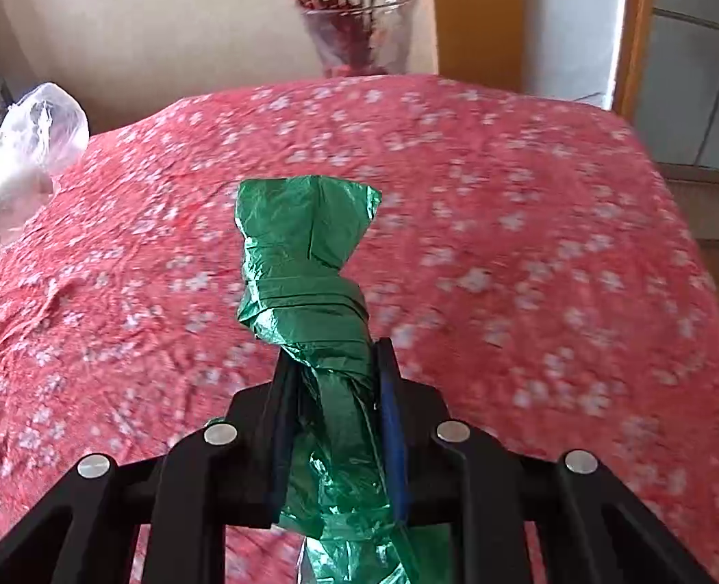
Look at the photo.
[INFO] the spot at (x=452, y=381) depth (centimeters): 15
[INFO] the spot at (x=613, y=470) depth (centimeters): 12
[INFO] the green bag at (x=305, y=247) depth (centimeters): 12
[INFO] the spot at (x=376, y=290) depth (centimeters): 18
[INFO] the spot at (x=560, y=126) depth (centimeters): 23
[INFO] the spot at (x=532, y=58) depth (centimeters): 65
